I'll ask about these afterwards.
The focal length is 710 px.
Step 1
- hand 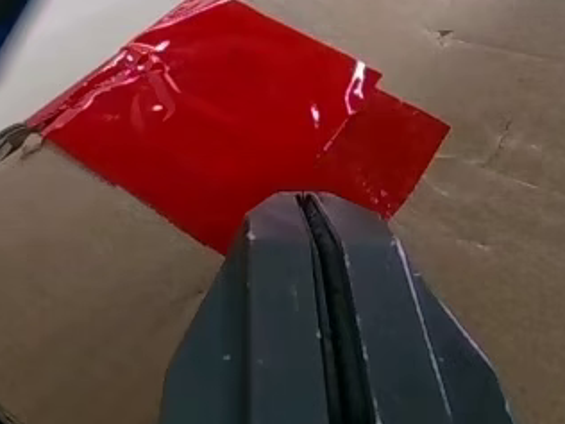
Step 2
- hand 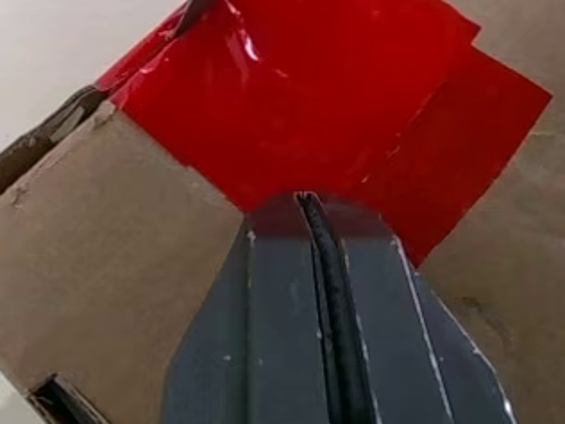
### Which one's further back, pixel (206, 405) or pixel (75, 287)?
Pixel (75, 287) sits farther back.

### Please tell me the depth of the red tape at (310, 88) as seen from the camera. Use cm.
Roughly 11.5 cm.

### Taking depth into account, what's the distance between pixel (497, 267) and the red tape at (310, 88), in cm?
Around 4.1 cm, point to point.

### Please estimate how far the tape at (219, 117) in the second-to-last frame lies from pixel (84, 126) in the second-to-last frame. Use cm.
2.2 cm

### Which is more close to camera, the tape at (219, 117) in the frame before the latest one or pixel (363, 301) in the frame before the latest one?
Pixel (363, 301) in the frame before the latest one is closer.

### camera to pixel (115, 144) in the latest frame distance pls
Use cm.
The depth is 11.0 cm.

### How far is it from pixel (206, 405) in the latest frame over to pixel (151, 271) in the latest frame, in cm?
Looks like 4.1 cm.

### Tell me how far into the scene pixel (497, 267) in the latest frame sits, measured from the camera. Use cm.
10.3 cm or so.

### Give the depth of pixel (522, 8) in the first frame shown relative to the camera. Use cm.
14.2 cm, roughly.

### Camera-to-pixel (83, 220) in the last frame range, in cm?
About 10.4 cm.

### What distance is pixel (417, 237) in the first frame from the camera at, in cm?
Depth: 10.9 cm.

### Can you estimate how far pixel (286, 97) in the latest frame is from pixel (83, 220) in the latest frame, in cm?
Straight line: 3.8 cm.

